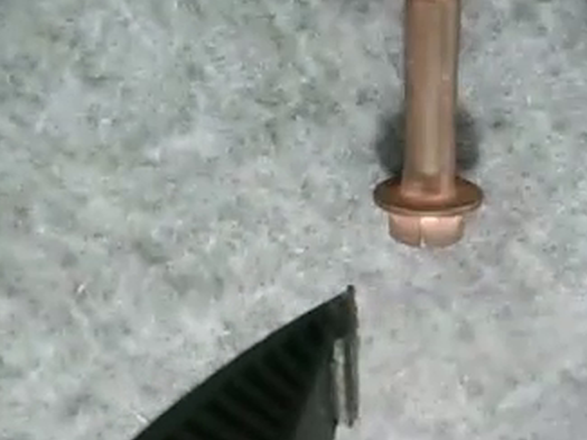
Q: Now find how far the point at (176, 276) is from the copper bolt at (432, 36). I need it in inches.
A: ~2.9 inches
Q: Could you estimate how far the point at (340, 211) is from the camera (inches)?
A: ~6.3 inches
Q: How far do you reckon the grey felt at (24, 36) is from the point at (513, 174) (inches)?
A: ~3.7 inches
